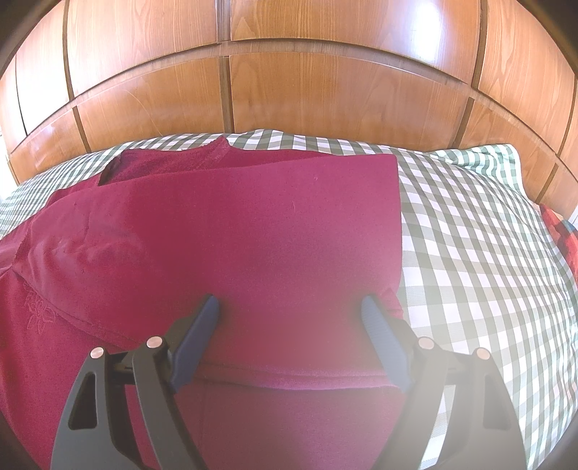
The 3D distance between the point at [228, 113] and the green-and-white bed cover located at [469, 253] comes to 38.5 cm.
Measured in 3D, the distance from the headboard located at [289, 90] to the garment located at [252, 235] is 26.6 cm.
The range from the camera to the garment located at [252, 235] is 13.4 cm.
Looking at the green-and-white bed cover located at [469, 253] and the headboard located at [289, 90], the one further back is the headboard.
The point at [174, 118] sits 31.3 cm from the camera.
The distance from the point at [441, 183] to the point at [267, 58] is 30.0 cm.
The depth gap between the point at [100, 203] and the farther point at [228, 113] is 15.7 cm.
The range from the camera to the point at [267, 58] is 23.6 cm.
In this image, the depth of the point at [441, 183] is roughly 23.3 cm.
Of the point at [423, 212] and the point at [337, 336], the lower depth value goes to the point at [337, 336].
